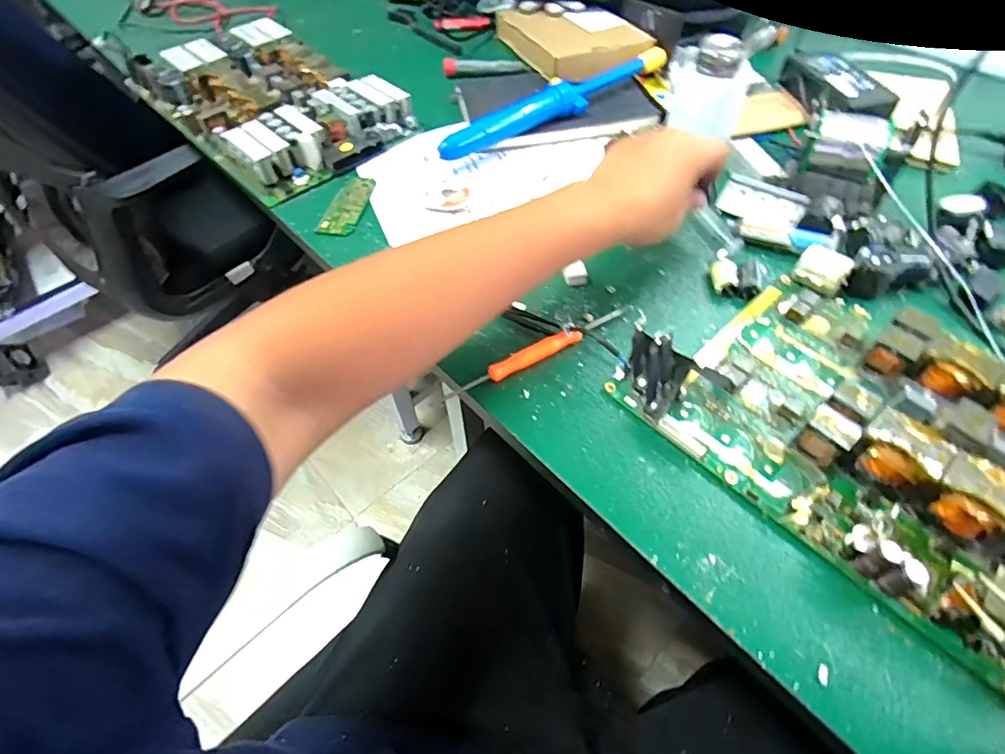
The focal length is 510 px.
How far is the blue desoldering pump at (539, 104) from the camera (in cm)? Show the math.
Edges: (437, 147), (668, 58)
Actual span ≈ 27.2 cm
Span in pixels = √((668 - 437)² + (147 - 58)²) = 248 px
Depth = focal length · actual span / span in pixels = 510 · 27.2 / 248 = 55.9 cm
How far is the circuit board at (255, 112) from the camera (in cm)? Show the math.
Edges: (129, 61), (418, 127)
Actual span ≈ 35.0 cm
Span in pixels = √((418 - 129)² + (127 - 61)²) = 296 px
Depth = focal length · actual span / span in pixels = 510 · 35.0 / 296 = 60.3 cm
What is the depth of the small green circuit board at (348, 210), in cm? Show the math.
Edges: (365, 178), (330, 235)
Actual span ≈ 6.5 cm
Span in pixels = √((365 - 330)² + (235 - 178)²) = 67 px
Depth = focal length · actual span / span in pixels = 510 · 6.5 / 67 = 49.5 cm
